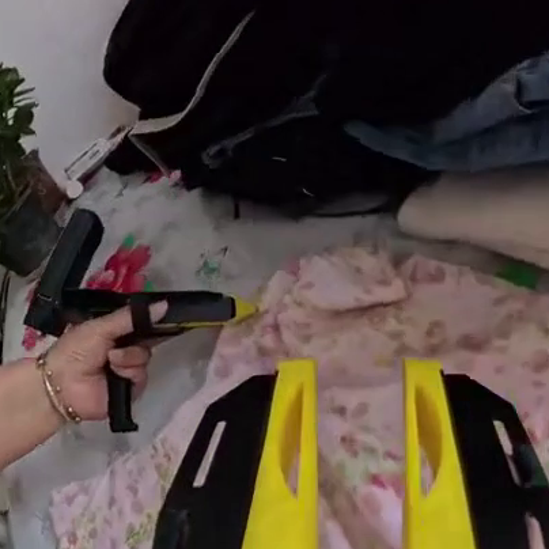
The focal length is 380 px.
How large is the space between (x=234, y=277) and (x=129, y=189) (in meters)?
0.705

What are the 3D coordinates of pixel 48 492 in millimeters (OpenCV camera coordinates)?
(-386, 324, 505)

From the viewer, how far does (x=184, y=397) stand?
483mm

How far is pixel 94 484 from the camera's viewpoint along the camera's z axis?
1.525 ft

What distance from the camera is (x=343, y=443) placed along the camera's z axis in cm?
34.0

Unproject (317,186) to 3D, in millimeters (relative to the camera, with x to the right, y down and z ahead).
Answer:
(55, -120, 521)

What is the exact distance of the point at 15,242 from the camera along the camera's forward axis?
3.328 ft

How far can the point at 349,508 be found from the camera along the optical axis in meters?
0.294

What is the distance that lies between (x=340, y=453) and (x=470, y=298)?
8.45 inches

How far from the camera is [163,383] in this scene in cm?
51.9

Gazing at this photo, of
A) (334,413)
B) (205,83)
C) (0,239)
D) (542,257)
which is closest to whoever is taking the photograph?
(542,257)

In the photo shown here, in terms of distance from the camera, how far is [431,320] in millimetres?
382

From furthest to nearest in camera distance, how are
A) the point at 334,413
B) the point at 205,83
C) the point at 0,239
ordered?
the point at 0,239 > the point at 205,83 > the point at 334,413

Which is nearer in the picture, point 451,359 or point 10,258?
point 451,359

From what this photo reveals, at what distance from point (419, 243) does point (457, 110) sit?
0.613ft

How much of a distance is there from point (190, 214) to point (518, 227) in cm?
64.0

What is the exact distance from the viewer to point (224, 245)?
66.1 cm

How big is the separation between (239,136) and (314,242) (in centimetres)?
19.5

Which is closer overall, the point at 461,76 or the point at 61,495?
the point at 461,76

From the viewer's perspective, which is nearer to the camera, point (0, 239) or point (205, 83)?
point (205, 83)

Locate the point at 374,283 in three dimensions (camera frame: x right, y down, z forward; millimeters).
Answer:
(119, 9, 452)

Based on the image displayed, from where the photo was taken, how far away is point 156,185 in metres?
1.019

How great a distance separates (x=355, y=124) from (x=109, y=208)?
0.902 meters
